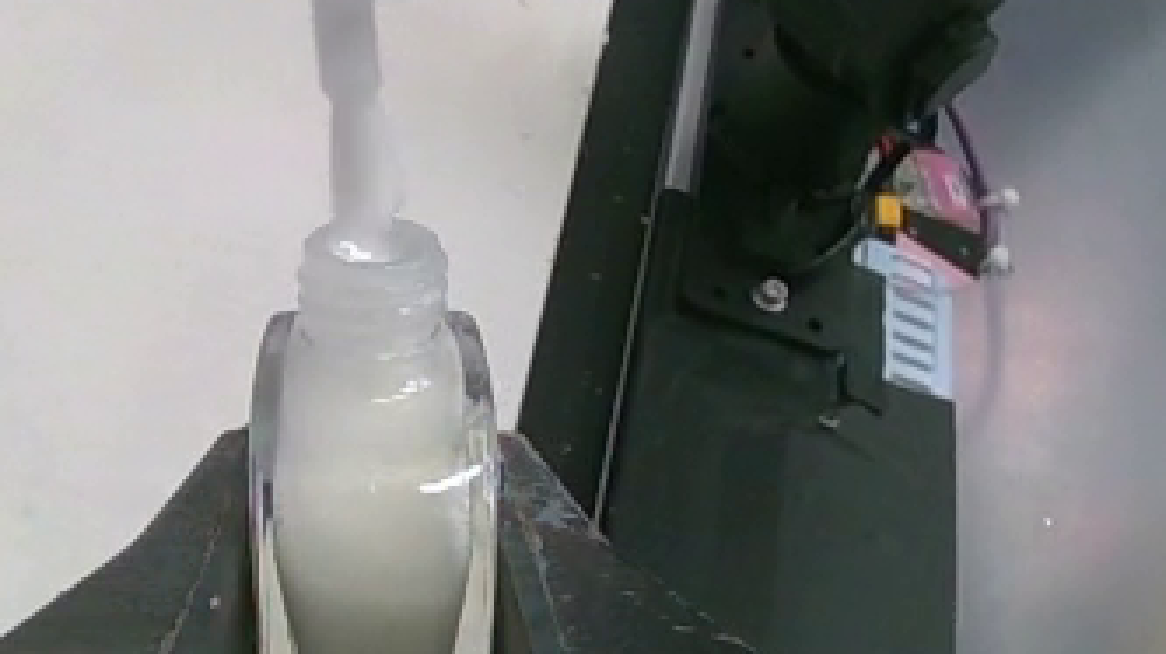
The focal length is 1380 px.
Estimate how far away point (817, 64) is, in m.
0.517
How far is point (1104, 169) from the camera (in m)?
0.643
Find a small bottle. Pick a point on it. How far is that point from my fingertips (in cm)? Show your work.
Where the fingertips would meet: pixel (377, 463), depth ~ 14.9 cm
Small bottle: pixel (372, 403), depth ~ 11.6 cm
Ahead = object depth - fingertip depth = 11.6 - 14.9 = -3.3 cm
Right of the fingertips ~ 0.0 cm
Down from the fingertips ~ -0.9 cm
Straight-line distance = sqrt(ahead**2 + right**2 + down**2) = sqrt((-3.3)**2 + 0.0**2 + (-0.9)**2) = 3.4 cm
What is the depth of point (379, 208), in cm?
11.4
